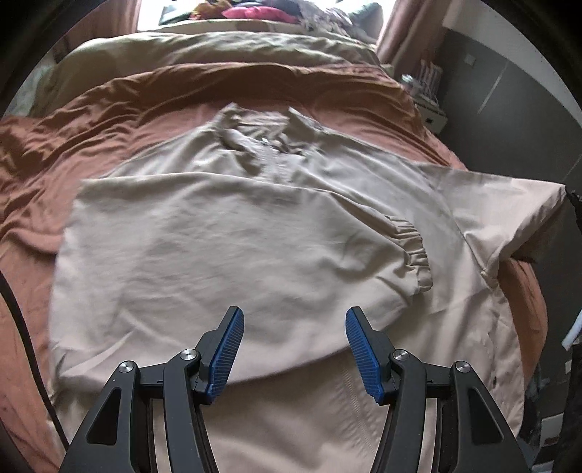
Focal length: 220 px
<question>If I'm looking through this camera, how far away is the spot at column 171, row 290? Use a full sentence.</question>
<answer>The range from the camera to the spot at column 171, row 290 is 188 mm.</answer>
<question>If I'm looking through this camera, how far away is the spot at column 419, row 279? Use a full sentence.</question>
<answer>The range from the camera to the spot at column 419, row 279 is 227 mm.</answer>
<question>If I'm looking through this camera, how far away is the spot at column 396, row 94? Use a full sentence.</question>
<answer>The range from the camera to the spot at column 396, row 94 is 512 mm.</answer>
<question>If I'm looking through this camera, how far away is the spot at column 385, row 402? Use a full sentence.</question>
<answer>The range from the camera to the spot at column 385, row 402 is 61 mm.</answer>
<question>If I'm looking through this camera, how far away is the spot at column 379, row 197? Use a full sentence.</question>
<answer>The range from the camera to the spot at column 379, row 197 is 329 mm.</answer>
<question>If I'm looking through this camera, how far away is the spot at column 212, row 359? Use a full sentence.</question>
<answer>The range from the camera to the spot at column 212, row 359 is 73 mm.</answer>
